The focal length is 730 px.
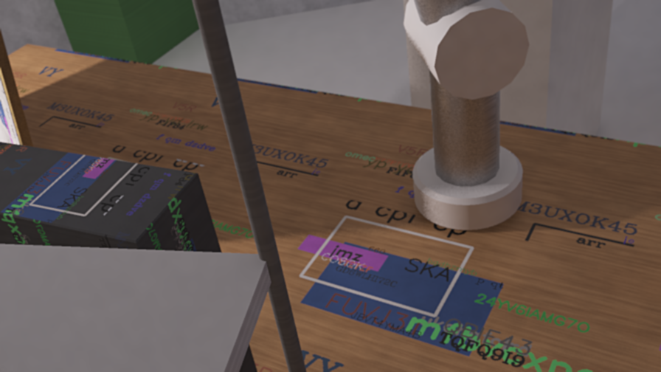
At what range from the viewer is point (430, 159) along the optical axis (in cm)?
65.2

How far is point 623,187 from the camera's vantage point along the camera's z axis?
0.641 metres

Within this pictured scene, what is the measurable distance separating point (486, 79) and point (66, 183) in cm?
30.6

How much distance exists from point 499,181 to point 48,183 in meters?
0.364

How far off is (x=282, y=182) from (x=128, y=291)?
0.425m

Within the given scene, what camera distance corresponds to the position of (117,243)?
358 mm

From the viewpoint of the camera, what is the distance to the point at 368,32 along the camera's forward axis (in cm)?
258.0

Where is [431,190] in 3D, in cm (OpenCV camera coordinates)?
(8.5, 0.4, 61.6)

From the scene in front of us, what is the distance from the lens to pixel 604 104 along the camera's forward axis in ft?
6.639

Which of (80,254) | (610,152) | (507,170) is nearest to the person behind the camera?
(80,254)

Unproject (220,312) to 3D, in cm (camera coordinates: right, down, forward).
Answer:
(-4.2, 4.8, 27.6)

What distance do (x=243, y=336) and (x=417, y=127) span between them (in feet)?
1.695

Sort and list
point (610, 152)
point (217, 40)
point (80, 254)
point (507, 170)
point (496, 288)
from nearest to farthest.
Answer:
point (217, 40), point (80, 254), point (496, 288), point (507, 170), point (610, 152)

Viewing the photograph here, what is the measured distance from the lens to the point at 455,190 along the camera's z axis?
24.09 inches

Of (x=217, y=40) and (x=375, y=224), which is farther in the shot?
(x=375, y=224)

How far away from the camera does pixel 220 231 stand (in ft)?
2.186

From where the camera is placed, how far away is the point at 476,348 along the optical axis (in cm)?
52.2

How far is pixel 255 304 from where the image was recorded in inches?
11.20

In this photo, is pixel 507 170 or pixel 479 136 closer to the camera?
pixel 479 136

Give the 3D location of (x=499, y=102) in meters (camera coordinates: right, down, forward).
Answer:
(0.135, -0.067, 0.587)

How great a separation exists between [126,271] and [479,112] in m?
0.348

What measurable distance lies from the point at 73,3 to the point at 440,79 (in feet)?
7.481
